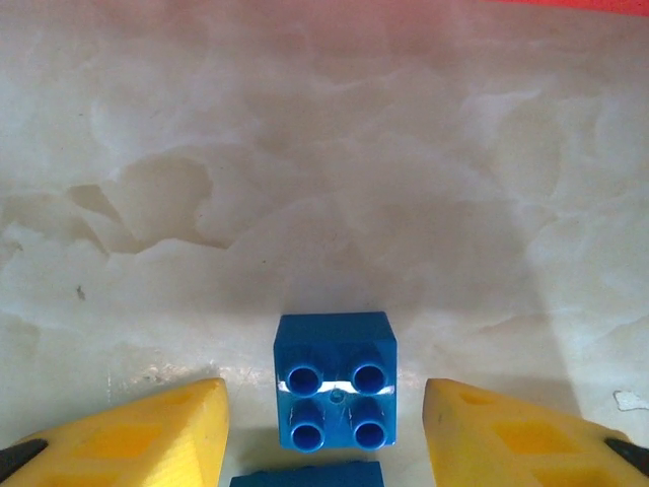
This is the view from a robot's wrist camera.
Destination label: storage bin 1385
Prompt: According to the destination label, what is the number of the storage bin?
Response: Storage bin 1385

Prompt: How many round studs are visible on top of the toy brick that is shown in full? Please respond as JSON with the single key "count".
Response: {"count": 4}

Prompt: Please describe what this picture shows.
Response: The picture shows a blue toy brick on a pale, marbled surface between two yellow gripper fingers, with part of another blue object at the bottom edge.

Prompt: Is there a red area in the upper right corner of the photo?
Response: Yes, there is.

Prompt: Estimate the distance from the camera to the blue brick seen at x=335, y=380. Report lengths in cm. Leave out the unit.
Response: 10.2

